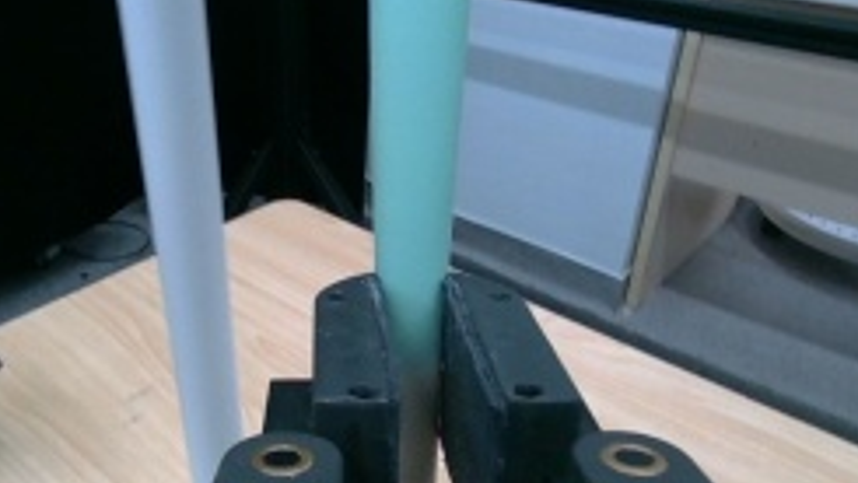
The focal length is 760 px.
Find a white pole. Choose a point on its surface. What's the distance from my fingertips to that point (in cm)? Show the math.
Where the fingertips would meet: pixel (404, 348), depth ≈ 11.2 cm
White pole: pixel (169, 19), depth ≈ 16.0 cm
Ahead = object depth - fingertip depth = 16.0 - 11.2 = 4.8 cm
Right of the fingertips ≈ -4.6 cm
Down from the fingertips ≈ -6.6 cm
Total distance = √(ahead² + right² + down²) = √(4.8² + (-4.6)² + (-6.6)²) = 9.4 cm
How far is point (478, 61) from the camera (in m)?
1.58
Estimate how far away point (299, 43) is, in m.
1.44
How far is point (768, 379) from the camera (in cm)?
137.1
